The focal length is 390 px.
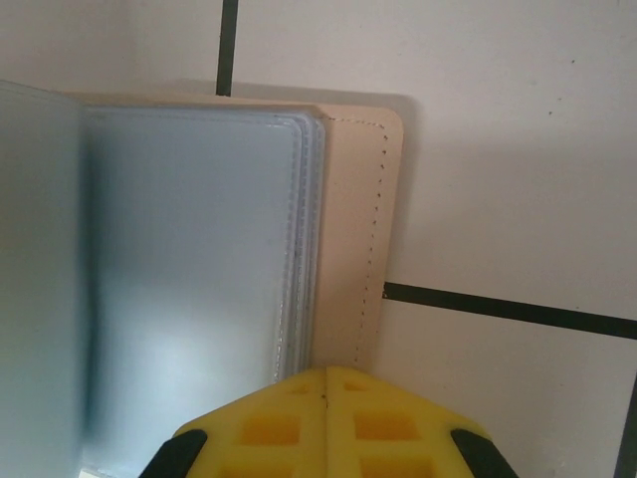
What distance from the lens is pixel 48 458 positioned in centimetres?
9.1

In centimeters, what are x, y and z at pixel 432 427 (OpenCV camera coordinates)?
(1.8, 3.0, 6.3)

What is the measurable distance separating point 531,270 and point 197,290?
0.07 meters

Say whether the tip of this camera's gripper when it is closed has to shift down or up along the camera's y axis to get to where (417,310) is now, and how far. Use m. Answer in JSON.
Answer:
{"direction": "up", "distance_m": 0.019}

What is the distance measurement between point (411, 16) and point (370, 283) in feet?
0.19

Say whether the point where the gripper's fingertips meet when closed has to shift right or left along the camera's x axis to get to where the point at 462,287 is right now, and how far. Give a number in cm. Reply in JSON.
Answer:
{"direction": "right", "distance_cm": 3.0}

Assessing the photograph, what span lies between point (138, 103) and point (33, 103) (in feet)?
0.10

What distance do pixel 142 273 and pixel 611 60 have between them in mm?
108

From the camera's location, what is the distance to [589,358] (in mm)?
82

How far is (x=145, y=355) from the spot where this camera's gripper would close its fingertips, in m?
0.04

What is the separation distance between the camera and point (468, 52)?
8.1 centimetres

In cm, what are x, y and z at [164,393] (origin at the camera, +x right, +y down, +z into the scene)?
(-3.7, 3.7, 9.5)

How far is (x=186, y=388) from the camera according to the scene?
9.4 centimetres

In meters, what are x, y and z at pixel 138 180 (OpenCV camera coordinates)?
(-0.041, -0.014, 0.089)

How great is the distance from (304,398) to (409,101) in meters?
0.07

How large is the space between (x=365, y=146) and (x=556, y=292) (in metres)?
0.05

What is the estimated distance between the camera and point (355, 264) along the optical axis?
85 mm

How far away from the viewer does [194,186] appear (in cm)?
8.6

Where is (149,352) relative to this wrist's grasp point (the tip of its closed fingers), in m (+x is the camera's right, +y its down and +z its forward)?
(-0.043, -0.008, 0.001)

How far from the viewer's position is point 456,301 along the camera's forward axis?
3.42 inches

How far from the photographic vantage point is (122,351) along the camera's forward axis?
0.10m

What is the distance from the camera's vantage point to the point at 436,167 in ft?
0.28
